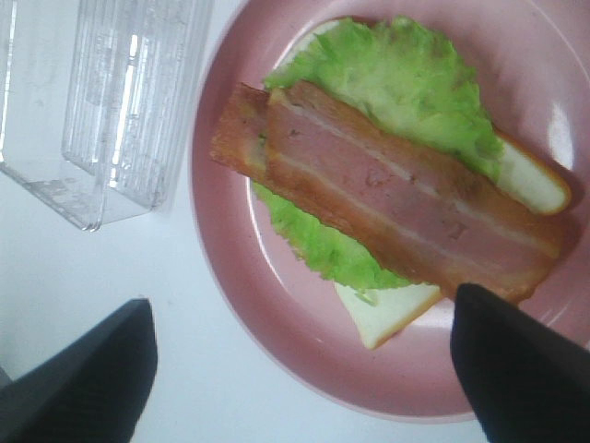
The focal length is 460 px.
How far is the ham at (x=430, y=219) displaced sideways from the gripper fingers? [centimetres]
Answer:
To line the gripper up with the ham at (x=430, y=219), it needs to move 5.3 cm right.
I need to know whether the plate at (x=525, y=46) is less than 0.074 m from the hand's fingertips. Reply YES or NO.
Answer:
NO.
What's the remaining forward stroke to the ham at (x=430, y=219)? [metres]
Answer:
Projected onto the approach axis, the distance from the fingertips to the ham at (x=430, y=219) comes to 0.062 m.
